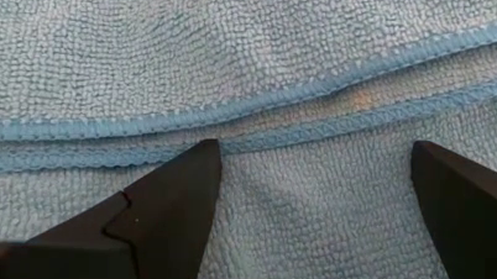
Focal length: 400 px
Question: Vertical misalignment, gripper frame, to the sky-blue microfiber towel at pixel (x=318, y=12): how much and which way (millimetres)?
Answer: 37 up

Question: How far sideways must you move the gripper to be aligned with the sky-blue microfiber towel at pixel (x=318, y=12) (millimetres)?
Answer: 2 left

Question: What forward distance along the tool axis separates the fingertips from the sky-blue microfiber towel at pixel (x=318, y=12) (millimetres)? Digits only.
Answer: 9

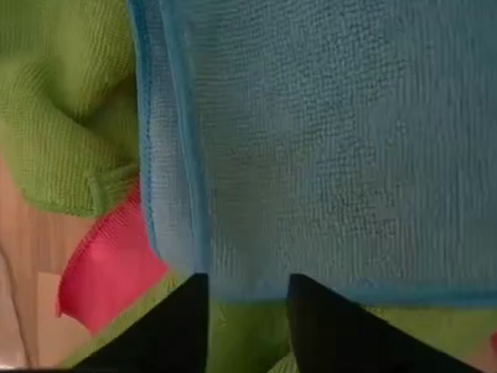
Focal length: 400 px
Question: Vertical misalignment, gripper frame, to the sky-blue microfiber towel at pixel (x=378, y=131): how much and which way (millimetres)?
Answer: 41 up

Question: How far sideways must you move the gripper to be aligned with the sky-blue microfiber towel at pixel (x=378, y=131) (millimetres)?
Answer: 39 right

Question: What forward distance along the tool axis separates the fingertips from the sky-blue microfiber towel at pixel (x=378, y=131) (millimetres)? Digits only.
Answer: 30

